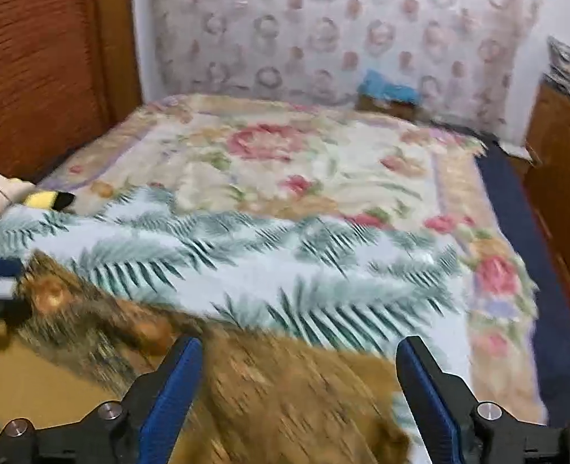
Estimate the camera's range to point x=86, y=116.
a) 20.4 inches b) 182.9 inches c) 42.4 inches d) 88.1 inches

c

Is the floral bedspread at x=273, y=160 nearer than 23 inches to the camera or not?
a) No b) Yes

a

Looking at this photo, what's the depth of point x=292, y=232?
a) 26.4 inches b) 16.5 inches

a

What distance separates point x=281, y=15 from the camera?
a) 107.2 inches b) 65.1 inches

b

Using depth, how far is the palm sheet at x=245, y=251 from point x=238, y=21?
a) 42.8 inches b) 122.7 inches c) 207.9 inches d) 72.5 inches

d

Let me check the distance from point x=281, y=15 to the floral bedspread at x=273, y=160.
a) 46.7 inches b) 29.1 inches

a

